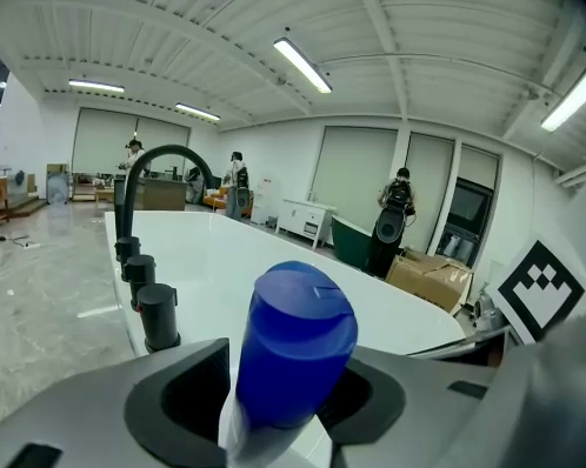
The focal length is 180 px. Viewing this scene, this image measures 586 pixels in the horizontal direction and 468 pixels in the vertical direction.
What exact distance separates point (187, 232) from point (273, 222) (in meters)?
3.39

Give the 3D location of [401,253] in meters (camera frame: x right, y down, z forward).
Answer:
(1.623, 0.257, 2.480)

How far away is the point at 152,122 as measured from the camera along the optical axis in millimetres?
3893

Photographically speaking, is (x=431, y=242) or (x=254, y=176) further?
(x=254, y=176)

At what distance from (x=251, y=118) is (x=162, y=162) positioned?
2.95 metres

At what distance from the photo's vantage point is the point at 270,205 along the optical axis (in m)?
4.55

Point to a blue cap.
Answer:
(295, 349)

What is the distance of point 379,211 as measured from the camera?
10.879 feet

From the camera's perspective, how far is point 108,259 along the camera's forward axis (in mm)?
1112

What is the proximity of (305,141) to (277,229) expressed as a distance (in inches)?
87.94

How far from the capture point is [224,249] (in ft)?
3.49

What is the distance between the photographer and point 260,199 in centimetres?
441.9

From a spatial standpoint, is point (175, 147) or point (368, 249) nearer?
point (175, 147)

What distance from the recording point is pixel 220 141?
5705mm

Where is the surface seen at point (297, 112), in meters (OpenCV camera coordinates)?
(0.167, -2.918, 3.906)

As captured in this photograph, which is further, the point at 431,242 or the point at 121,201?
the point at 431,242

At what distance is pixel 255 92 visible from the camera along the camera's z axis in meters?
3.37

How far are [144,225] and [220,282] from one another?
1.926 ft
